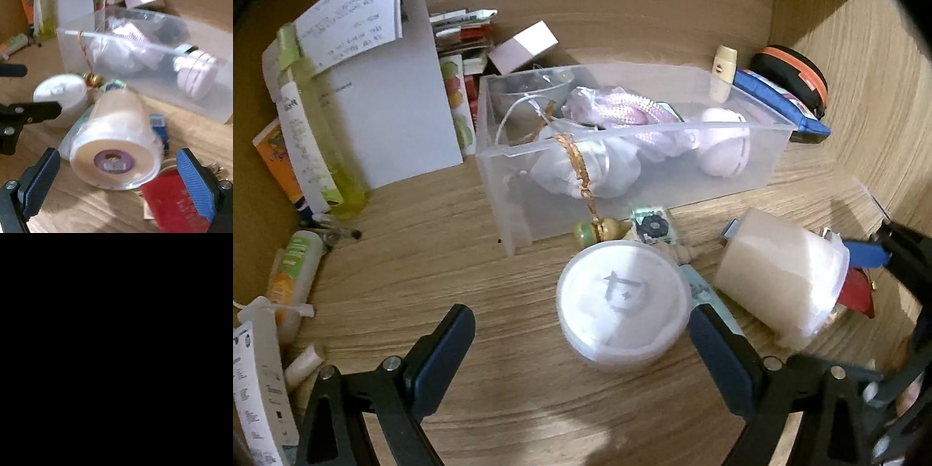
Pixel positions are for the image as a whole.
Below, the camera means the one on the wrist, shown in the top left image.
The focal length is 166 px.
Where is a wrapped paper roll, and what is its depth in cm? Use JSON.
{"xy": [117, 137], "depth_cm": 9.5}
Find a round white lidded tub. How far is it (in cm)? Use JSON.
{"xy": [61, 92], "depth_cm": 17.7}
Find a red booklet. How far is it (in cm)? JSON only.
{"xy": [173, 211], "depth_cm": 9.5}
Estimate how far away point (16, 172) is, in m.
0.138
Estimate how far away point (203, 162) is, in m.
0.147
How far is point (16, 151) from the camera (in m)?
0.156
